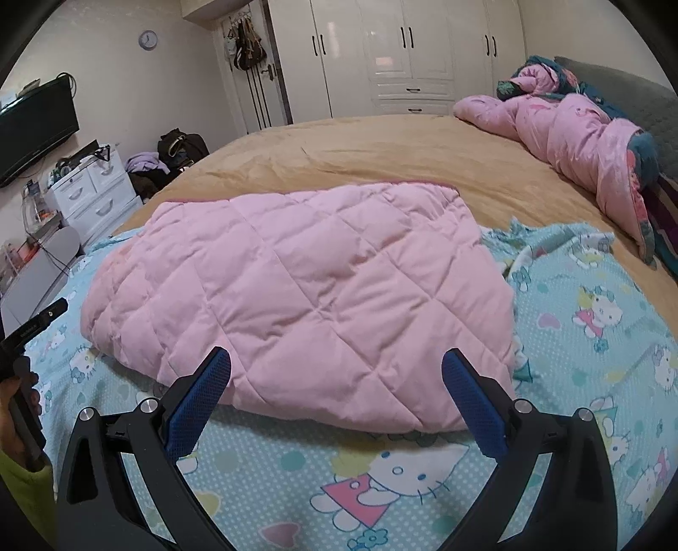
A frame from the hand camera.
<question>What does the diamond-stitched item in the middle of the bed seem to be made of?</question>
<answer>It seems to be made of soft, padded fabric.</answer>
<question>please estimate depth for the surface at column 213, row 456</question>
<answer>~0.177 meters.</answer>
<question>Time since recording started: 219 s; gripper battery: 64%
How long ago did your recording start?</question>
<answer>219 seconds ago</answer>
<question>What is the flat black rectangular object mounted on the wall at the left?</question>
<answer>It looks like a flat-screen television.</answer>
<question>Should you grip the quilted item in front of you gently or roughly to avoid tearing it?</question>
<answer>Gently</answer>
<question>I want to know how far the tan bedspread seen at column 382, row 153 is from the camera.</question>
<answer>~0.710 meters.</answer>
